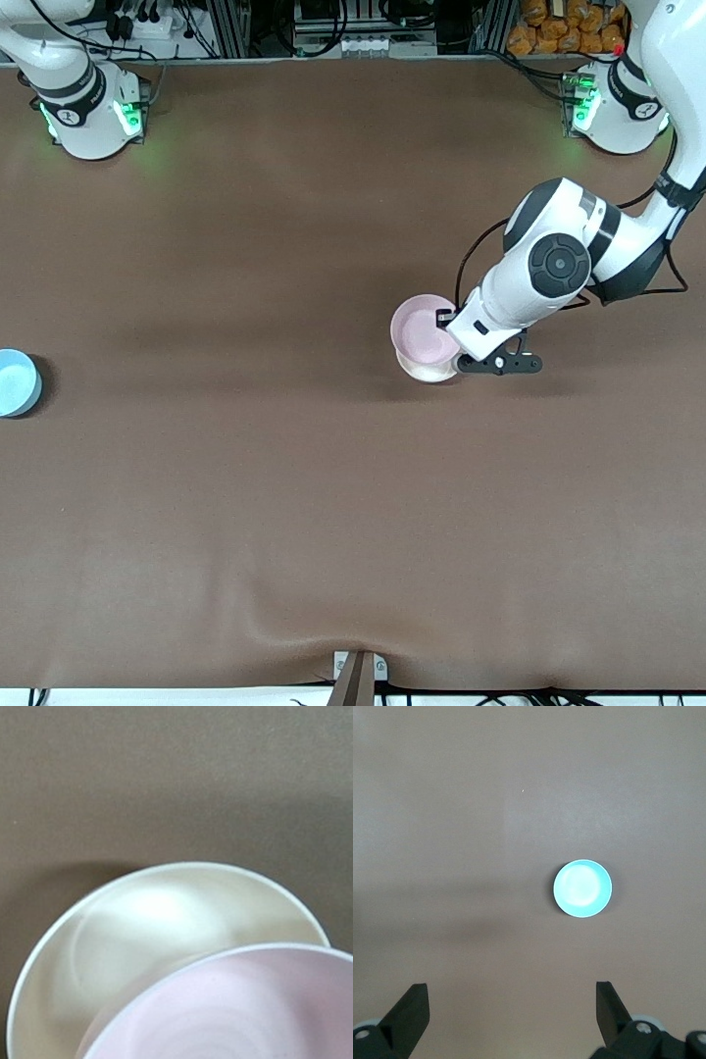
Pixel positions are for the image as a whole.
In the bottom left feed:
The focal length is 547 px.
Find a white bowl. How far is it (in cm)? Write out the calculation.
Pixel: (121, 952)
Edges: (7, 1038), (272, 881)
Size in pixels = sqrt((272 - 7)**2 + (1038 - 881)**2) = 308 px
True size ~ 11.4 cm
Distance = focal length * true size / size in pixels = 547 * 11.4 / 308 = 20.2 cm
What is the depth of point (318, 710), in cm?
20.0
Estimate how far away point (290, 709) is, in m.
0.199
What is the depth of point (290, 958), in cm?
17.2
